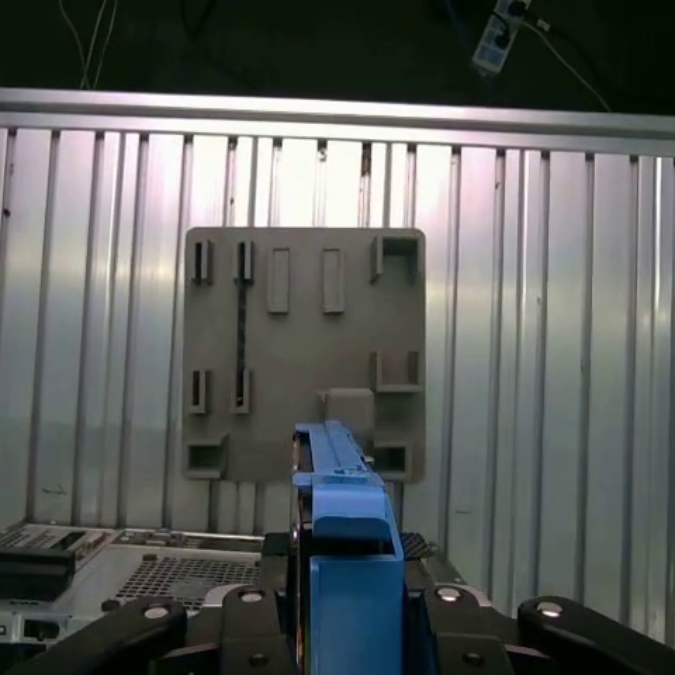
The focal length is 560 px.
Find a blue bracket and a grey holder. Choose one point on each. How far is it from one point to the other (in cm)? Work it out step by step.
Blue bracket: pixel (355, 589), depth ≈ 12.4 cm
Grey holder: pixel (304, 319), depth ≈ 47.8 cm
Offset across the image ≈ 7.8 cm
Depth offset = 47.8 − 12.4 = 35.4 cm
Distance = √(offset across the image² + depth offset²) = √(7.8² + 35.4²) = 36.2 cm
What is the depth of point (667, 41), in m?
1.353
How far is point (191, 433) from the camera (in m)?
0.472
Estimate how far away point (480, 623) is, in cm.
10.3
